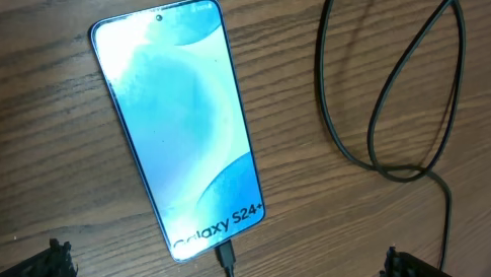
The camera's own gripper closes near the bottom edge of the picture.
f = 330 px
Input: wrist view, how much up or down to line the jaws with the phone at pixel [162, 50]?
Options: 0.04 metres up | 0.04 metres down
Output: 0.04 metres up
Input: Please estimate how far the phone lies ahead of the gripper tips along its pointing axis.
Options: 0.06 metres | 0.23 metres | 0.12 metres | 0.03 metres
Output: 0.12 metres
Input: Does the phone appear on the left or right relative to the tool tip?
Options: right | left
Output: left
